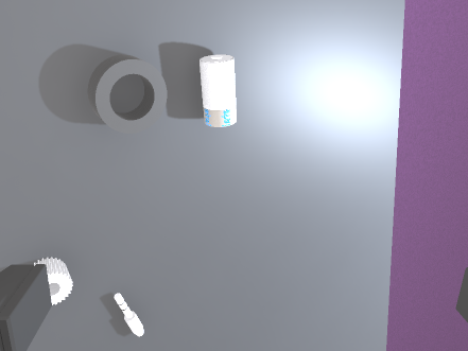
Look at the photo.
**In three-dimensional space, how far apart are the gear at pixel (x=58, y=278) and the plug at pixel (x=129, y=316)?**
9.2 cm or so.

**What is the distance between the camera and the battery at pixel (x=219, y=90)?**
That's 31.5 cm.

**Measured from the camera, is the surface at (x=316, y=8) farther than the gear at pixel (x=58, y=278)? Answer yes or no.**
Yes

